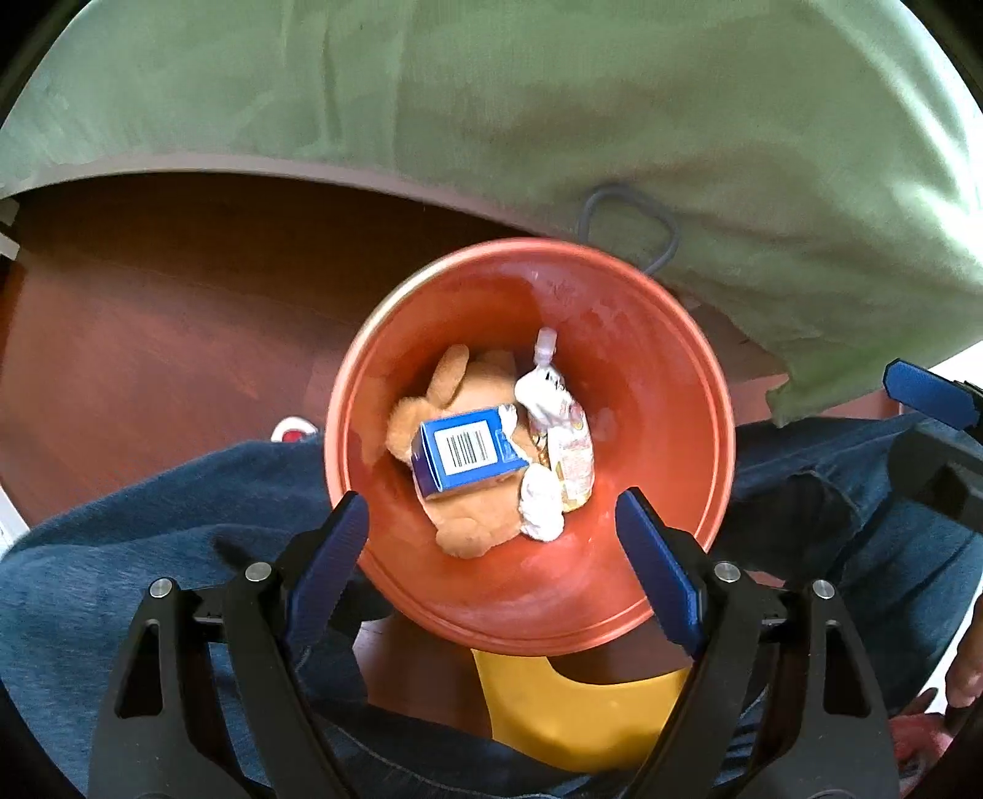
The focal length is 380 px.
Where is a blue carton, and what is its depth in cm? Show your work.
Pixel: (468, 450)
Opposite edges: (457, 414), (475, 484)
Size in pixels = √((475 − 457)² + (484 − 414)²) = 72 px
Actual size ≈ 4.8 cm
Distance = focal length × actual size / size in pixels = 380 × 4.8 / 72 = 25.3 cm
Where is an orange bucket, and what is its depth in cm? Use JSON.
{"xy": [646, 343], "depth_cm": 25.0}
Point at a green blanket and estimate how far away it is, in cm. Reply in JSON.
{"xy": [553, 110], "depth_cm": 14.1}
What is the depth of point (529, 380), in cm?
30.4
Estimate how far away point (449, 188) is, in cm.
22.2
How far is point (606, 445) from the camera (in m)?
0.347
